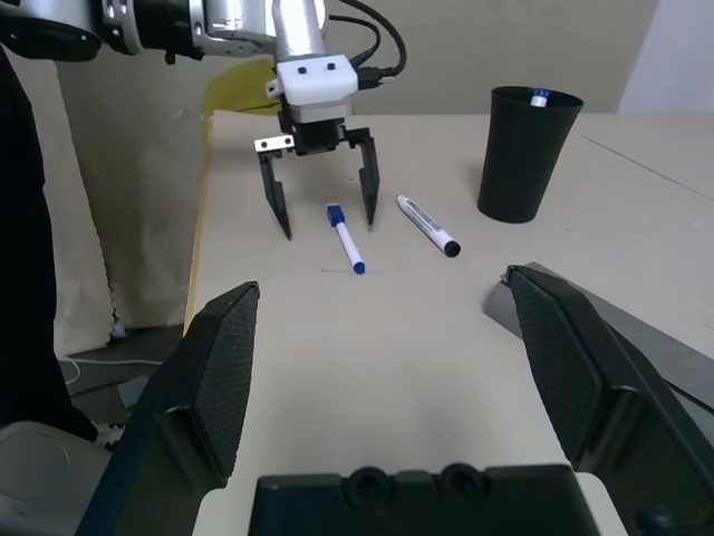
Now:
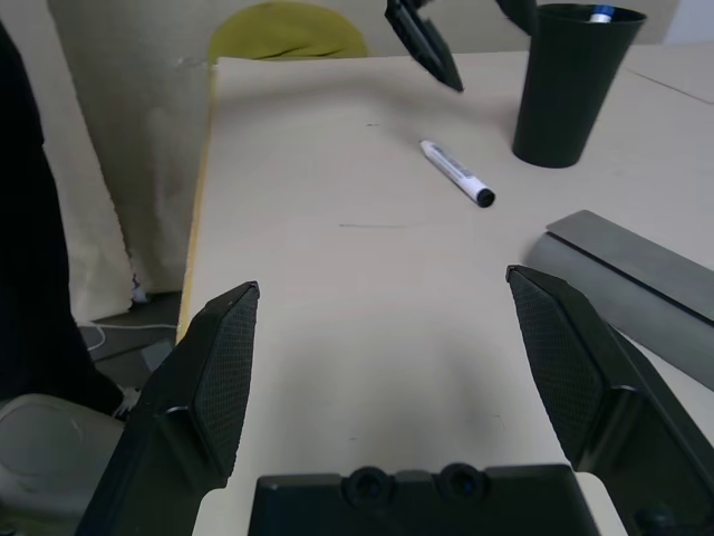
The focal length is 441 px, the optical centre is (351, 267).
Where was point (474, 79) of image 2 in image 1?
[444, 141]
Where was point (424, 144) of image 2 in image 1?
[400, 199]
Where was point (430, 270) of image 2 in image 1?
[401, 312]
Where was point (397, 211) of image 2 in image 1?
[374, 259]
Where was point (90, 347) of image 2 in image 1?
[67, 381]
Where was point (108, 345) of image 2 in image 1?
[83, 381]
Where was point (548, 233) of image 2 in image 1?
[501, 282]
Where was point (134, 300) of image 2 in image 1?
[112, 335]
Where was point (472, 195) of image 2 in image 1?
[441, 246]
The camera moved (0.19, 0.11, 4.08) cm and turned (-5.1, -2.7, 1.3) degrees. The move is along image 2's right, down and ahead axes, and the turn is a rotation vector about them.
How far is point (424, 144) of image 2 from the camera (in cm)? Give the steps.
In image 1: (400, 199)
Lens distortion: small
Without the rotation = (400, 199) rotated by (5.1, 2.7, -1.3) degrees = (420, 156)
Shift in y = 156 - 144 = 12 px
Pixels from centre = 156 - 267 = -111 px
Depth = (focal length * move down - pixels from centre * move ahead) / shift = (441 * 0.11 - (-111) * 4.08) / 12 = (48.51 - (-452.88)) / 12 = 501.39 / 12 = 41.8 cm
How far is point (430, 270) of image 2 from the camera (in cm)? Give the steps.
In image 1: (401, 312)
Lens distortion: small
Without the rotation = (401, 312) rotated by (5.1, 2.7, -1.3) degrees = (422, 271)
Shift in x = 422 - 430 = -8 px, too small to triangulate
Depth ≈ 28.5 cm
